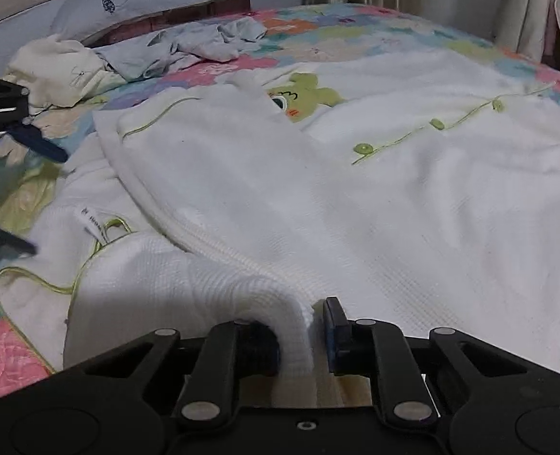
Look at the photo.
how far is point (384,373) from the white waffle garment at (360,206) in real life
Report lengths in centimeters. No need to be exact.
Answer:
Around 18 cm.
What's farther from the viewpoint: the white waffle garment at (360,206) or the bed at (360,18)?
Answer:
The bed lies farther out.
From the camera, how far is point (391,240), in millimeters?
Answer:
Its depth is about 222 mm.
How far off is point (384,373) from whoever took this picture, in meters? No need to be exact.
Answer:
Around 0.07 m.
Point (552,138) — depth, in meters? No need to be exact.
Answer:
Roughly 0.32 m from the viewpoint.
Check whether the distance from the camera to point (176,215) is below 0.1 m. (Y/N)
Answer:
N.
